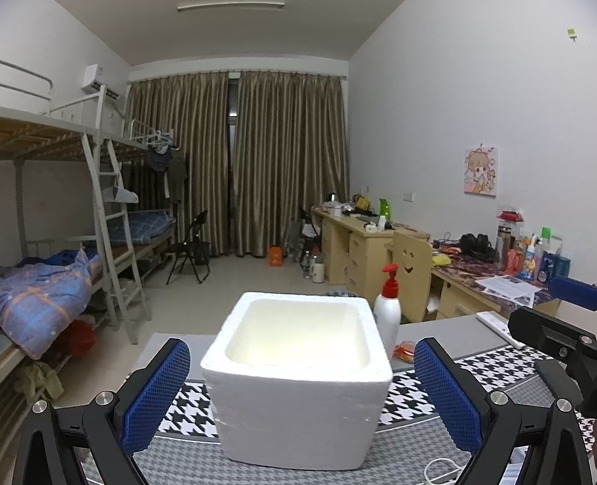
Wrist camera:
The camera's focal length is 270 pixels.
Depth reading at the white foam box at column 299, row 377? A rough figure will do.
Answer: 207 millimetres.
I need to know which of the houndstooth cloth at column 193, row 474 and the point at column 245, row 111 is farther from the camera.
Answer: The point at column 245, row 111.
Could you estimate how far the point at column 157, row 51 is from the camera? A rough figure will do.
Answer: 2798 millimetres.
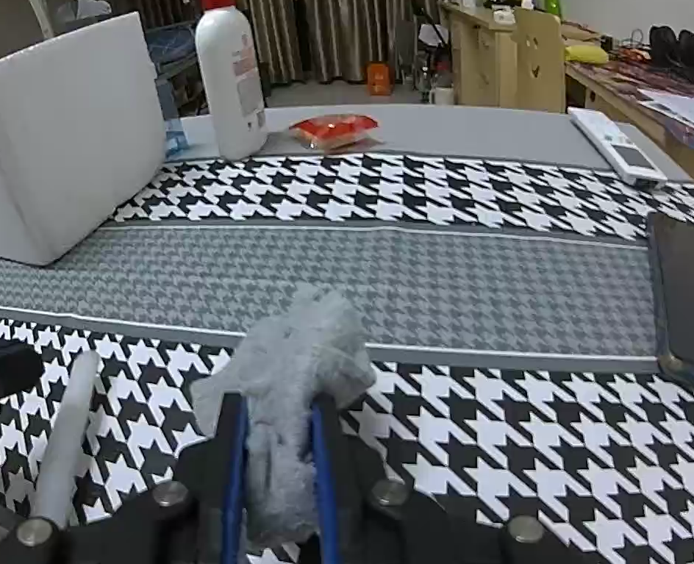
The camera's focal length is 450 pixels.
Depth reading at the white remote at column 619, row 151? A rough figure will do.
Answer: 358 millimetres.
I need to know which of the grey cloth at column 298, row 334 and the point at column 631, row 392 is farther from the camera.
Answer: The point at column 631, row 392.
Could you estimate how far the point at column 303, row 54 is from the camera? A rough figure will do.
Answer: 3652 millimetres.
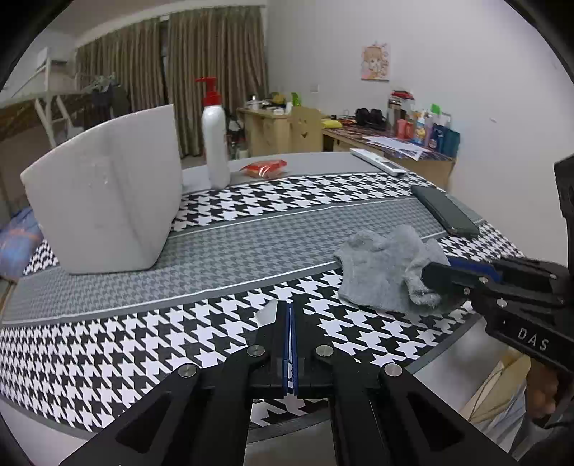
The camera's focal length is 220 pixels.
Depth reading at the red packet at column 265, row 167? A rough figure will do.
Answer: 386 millimetres.
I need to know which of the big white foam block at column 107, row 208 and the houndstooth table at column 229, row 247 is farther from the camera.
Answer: The houndstooth table.
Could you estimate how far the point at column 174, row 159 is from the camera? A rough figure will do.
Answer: 273 millimetres.
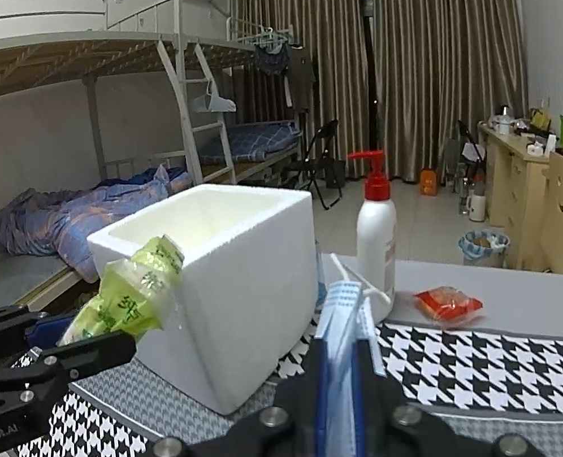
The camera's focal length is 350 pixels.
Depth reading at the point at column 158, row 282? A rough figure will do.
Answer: 169 millimetres.
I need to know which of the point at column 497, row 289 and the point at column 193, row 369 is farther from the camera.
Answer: The point at column 497, row 289.
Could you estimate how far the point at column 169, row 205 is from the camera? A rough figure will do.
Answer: 394 millimetres.
